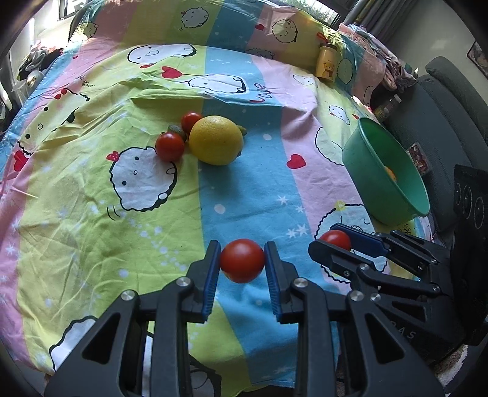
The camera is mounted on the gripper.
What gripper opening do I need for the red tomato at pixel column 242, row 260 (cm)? Approx. 2.8 centimetres.
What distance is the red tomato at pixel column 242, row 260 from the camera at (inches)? Approx. 4.1 inches.
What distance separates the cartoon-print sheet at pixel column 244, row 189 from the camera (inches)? Approx. 8.0 inches.
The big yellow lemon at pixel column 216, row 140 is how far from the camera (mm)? Approx. 170 millimetres.
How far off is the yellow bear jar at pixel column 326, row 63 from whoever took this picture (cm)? Approx. 43.6 centimetres.
